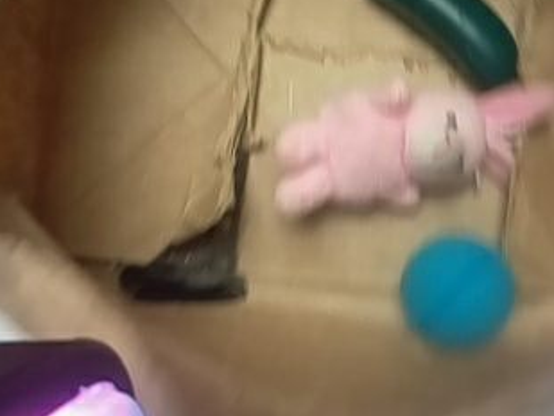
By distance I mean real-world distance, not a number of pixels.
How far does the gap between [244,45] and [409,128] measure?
7.8 centimetres

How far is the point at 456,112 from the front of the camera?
0.200 m

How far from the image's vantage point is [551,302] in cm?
21.9

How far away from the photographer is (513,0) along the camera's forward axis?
228 millimetres

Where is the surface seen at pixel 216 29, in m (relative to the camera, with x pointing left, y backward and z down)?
(0.025, -0.238, -0.072)

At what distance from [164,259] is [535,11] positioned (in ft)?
0.567

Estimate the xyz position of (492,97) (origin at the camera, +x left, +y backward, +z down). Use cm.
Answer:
(-8.1, -21.5, -4.1)

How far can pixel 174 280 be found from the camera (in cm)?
23.0

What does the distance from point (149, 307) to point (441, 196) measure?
12.0cm

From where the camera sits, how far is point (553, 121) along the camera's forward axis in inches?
8.82

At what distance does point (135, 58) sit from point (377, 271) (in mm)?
129

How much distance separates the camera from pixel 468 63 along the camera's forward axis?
21.1 centimetres

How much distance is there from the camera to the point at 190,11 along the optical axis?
239 mm

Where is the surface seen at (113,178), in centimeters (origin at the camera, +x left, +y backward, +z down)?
(6.5, -24.1, -1.2)

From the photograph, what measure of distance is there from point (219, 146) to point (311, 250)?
2.13 inches

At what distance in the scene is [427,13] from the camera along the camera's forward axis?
212 mm

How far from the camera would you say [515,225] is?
0.219 metres

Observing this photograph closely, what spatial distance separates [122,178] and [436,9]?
0.138 meters
